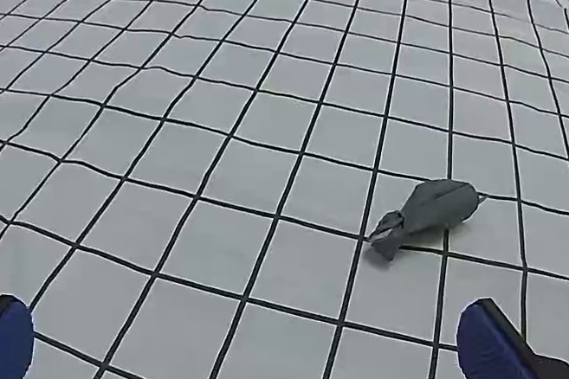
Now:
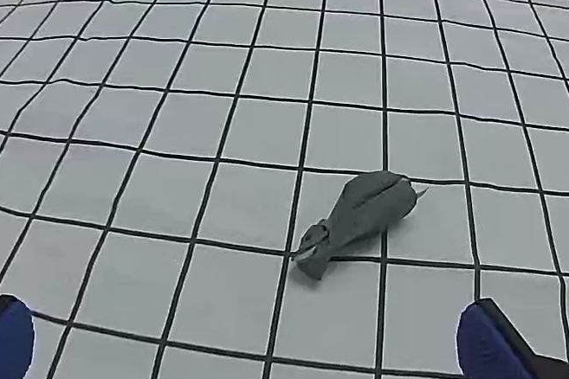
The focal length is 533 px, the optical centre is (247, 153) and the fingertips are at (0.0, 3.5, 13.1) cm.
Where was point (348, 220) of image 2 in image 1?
[419, 213]
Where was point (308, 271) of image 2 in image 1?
[382, 251]
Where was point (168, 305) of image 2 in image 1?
[251, 268]
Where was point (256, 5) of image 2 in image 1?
[339, 30]
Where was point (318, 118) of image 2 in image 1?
[392, 131]
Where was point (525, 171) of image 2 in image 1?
out of view
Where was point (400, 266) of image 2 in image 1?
[459, 260]
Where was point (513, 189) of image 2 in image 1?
[558, 211]
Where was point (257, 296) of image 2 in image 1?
[332, 270]
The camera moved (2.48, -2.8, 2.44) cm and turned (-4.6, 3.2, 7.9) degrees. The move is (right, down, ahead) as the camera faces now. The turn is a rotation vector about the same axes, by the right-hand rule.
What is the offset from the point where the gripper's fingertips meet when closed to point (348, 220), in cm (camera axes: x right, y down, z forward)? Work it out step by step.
Match in image 1: (419, 213)
Lens distortion: small
With the camera's turn undone = (419, 213) rotated by (4.6, -3.2, -7.9) degrees = (390, 148)
Parallax in y = 148 - 220 = -72 px
Pixels from centre = 148 - 153 = -5 px
Depth = (focal length × move down - pixels from centre × move ahead) / parallax = (533 × (-2.8) - (-5) × 2.44) / (-72) = (-1492.4 - (-12.2)) / (-72) = -1480.2 / (-72) = 20.6 cm
Right of the camera = (x - centre x) × depth / focal length = (348 - 247) × 20.6 / 533 = 3.9 cm
Down from the camera = (y - centre y) × depth / focal length = (220 - 153) × 20.6 / 533 = 2.6 cm
From the fingertips = (right, down, depth) - fingertips = (3.9, 2.6, 20.6) - (0.0, 3.5, 13.1) = (3.9, -0.9, 7.5) cm
Between the fingers? no
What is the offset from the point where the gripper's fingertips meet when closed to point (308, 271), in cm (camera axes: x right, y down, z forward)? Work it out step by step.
Match in image 1: (382, 251)
Lens distortion: small
With the camera's turn undone = (382, 251) rotated by (4.6, -3.2, -7.9) degrees = (359, 190)
Parallax in y = 190 - 271 = -81 px
Pixels from centre = 190 - 153 = 37 px
Depth = (focal length × move down - pixels from centre × move ahead) / parallax = (533 × (-2.8) - 37 × 2.44) / (-81) = (-1492.4 - 90.28) / (-81) = -1582.68 / (-81) = 19.5 cm
Right of the camera = (x - centre x) × depth / focal length = (308 - 247) × 19.5 / 533 = 2.2 cm
Down from the camera = (y - centre y) × depth / focal length = (271 - 153) × 19.5 / 533 = 4.3 cm
From the fingertips = (right, down, depth) - fingertips = (2.2, 4.3, 19.5) - (0.0, 3.5, 13.1) = (2.2, 0.8, 6.4) cm
Between the fingers? no
